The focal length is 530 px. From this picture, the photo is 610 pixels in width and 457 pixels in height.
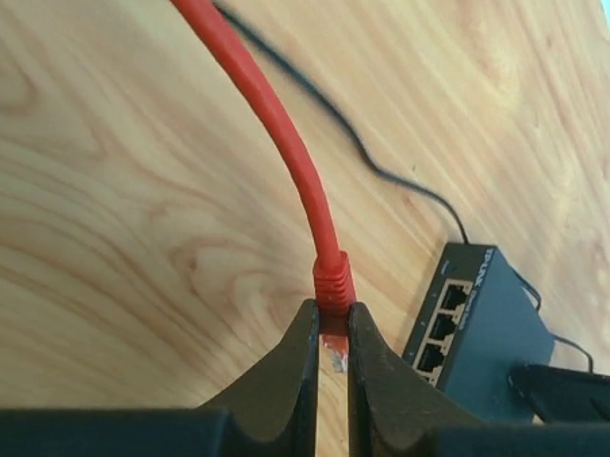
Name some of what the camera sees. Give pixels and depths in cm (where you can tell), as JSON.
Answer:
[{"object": "red cable", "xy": [261, 98]}, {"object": "switch", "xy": [480, 314], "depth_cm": 22.0}]

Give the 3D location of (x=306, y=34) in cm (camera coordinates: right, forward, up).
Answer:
(0.1, 17.6, 6.4)

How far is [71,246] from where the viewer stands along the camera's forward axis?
12.5 centimetres

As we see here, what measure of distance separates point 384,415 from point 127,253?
8.5cm

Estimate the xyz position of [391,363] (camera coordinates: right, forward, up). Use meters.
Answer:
(0.017, 0.100, -0.026)

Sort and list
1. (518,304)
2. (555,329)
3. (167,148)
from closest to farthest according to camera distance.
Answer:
(167,148)
(518,304)
(555,329)

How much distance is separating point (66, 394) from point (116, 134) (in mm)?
63

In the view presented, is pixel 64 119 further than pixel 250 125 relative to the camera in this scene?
No

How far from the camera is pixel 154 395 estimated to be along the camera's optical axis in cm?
14.2

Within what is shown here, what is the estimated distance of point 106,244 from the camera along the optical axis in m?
0.131

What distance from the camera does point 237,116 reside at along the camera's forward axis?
15.8cm

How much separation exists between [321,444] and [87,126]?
13.2cm

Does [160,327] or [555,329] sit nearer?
[160,327]

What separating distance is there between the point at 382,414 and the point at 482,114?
22.1 cm

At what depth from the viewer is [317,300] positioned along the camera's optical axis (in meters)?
0.138

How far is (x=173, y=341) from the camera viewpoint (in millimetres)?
145

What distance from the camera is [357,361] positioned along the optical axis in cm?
10.3

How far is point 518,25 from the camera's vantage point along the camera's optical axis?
0.290 m
